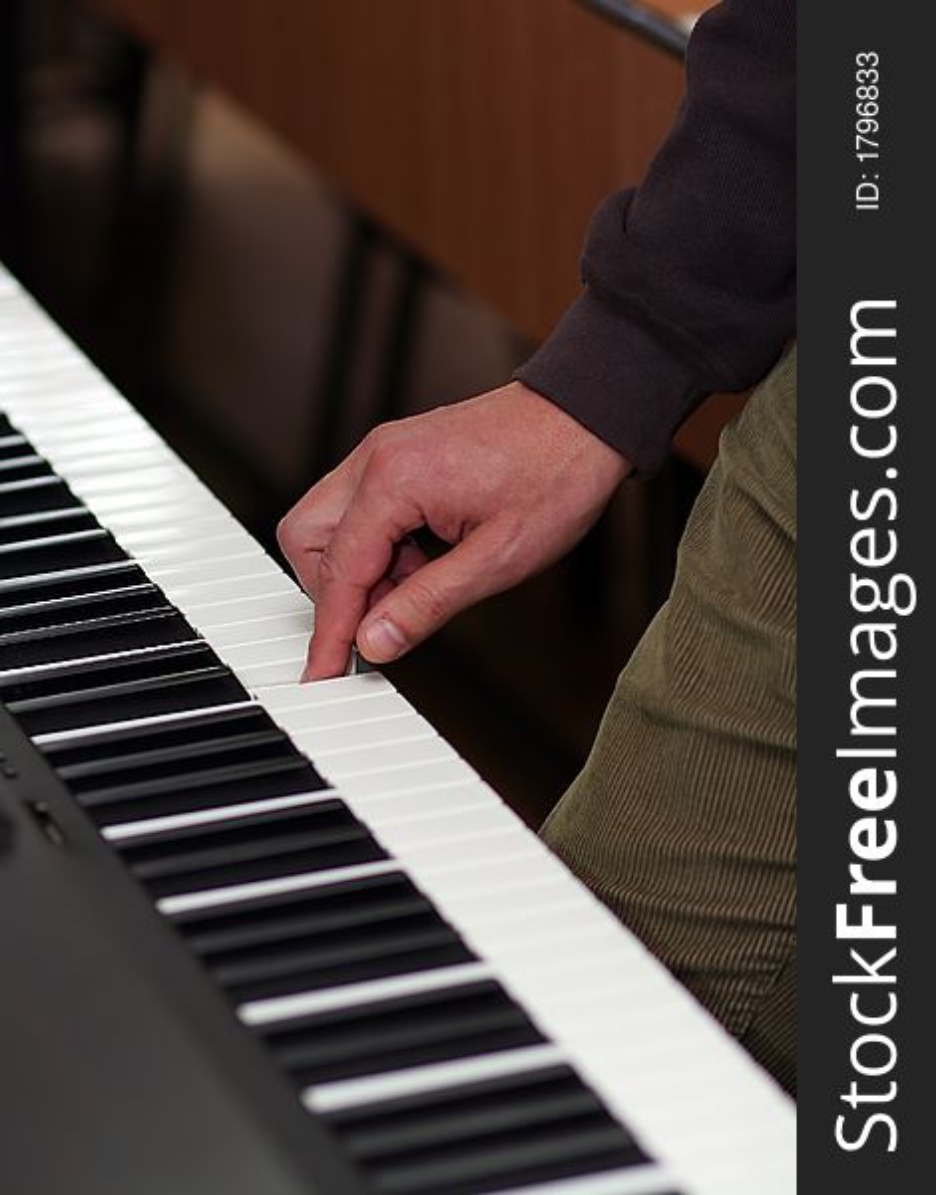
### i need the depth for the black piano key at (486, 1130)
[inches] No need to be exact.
46 in.

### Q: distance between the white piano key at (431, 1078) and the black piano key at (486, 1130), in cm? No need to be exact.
3 cm.

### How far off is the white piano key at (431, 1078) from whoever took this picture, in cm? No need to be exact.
118 cm.

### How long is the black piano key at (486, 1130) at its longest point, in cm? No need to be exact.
9 cm.

